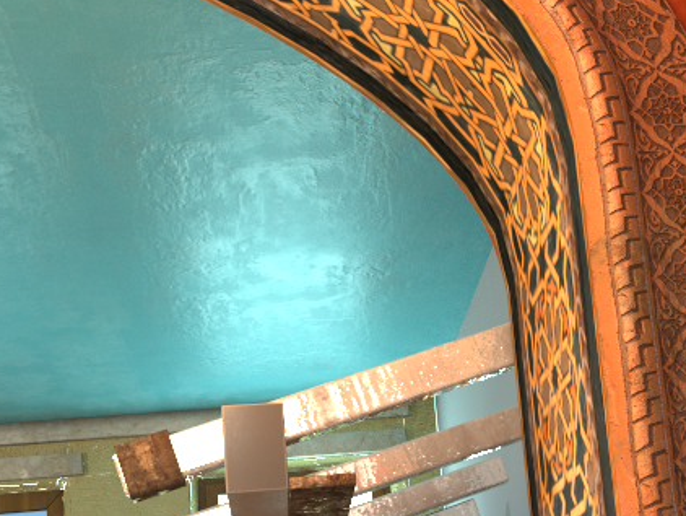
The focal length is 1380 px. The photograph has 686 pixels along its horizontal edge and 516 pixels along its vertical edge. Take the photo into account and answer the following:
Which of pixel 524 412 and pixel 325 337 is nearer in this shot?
pixel 524 412

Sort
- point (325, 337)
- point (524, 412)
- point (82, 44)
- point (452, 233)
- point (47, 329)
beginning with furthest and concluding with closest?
point (325, 337) → point (47, 329) → point (452, 233) → point (82, 44) → point (524, 412)

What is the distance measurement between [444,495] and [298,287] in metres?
2.22

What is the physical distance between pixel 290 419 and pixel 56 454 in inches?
270

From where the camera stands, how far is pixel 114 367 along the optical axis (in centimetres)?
984

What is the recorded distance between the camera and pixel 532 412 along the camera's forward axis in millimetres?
4146

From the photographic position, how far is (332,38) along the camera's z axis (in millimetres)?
4563

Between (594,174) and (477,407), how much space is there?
581 centimetres

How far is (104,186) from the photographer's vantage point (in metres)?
7.08

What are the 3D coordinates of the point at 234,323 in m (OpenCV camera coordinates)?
(-0.69, 0.43, 9.15)

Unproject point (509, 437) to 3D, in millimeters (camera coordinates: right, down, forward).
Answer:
(704, 747, 5768)

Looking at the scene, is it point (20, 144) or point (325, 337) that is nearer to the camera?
point (20, 144)

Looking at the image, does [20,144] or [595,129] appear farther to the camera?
[20,144]

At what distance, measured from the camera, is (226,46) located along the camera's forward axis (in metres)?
5.90

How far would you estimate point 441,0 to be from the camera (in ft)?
12.9

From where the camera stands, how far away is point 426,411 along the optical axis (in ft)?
36.7

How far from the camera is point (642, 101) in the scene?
136 inches

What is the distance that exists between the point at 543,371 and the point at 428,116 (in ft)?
3.25

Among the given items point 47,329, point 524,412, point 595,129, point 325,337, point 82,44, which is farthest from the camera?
point 325,337

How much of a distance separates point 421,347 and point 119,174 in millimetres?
3573

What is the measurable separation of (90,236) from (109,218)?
0.85 ft

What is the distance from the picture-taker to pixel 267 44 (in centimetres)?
590

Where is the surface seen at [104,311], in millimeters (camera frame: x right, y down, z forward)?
(-1435, 348, 8768)
